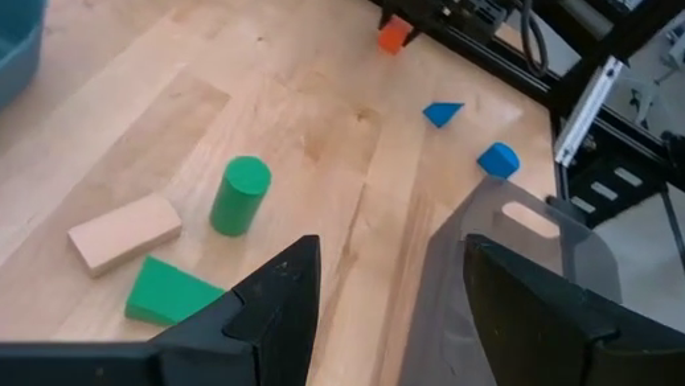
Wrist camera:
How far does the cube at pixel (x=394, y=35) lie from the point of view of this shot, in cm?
50.6cm
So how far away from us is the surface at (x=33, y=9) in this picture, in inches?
11.1in
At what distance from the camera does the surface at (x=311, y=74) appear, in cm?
43.9cm
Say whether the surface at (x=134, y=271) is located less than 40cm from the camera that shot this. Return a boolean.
True
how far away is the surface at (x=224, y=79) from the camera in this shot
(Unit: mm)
386mm
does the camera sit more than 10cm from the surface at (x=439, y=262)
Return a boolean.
True
